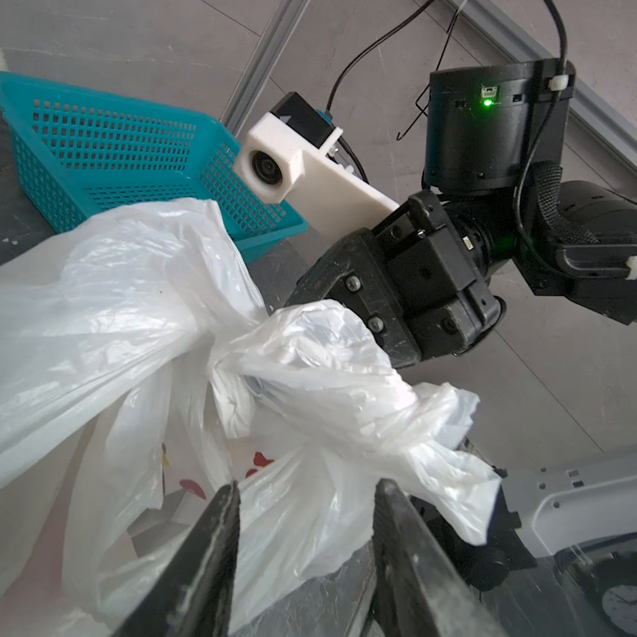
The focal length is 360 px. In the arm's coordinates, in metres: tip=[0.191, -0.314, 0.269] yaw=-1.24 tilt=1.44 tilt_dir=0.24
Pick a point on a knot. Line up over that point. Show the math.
Knot: at (234, 386)
Where the gripper would land: below the picture
Error right in the picture ≈ -0.022 m
Error up in the picture ≈ 0.038 m
Picture right, in the arm's axes = (cos(yaw), sin(yaw)) = (cos(-1.24), sin(-1.24)) = (0.325, -0.946)
Picture up, in the arm's axes = (-sin(yaw), cos(yaw)) = (0.946, 0.325)
Move = error right · picture right + error up · picture up = -0.022 · (0.325, -0.946) + 0.038 · (0.946, 0.325) = (0.029, 0.033) m
Target = tip + move = (0.191, -0.314) + (0.029, 0.033) = (0.220, -0.281) m
Length of the move = √(0.029² + 0.033²) = 0.044 m
Lined up before moving (within 0.02 m)? 0.044 ≥ 0.02, so no
